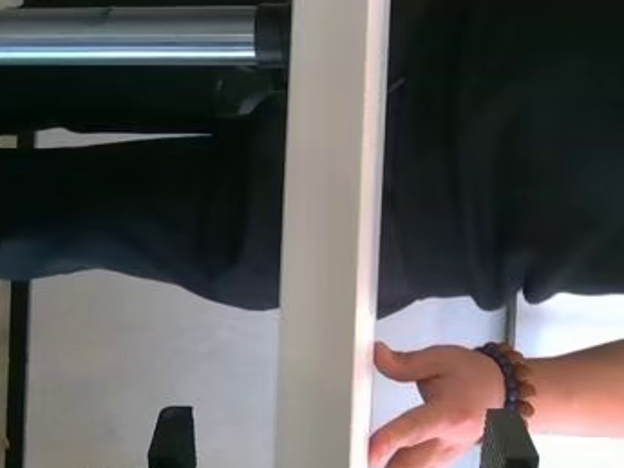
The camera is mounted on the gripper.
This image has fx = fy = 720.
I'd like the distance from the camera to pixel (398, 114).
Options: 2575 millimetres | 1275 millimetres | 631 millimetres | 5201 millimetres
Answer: 631 millimetres
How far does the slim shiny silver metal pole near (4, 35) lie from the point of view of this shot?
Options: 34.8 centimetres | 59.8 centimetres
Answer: 34.8 centimetres
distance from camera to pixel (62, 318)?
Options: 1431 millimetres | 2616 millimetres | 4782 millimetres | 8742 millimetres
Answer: 1431 millimetres
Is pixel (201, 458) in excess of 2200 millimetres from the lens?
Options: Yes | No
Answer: No
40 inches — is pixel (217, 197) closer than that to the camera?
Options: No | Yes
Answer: Yes
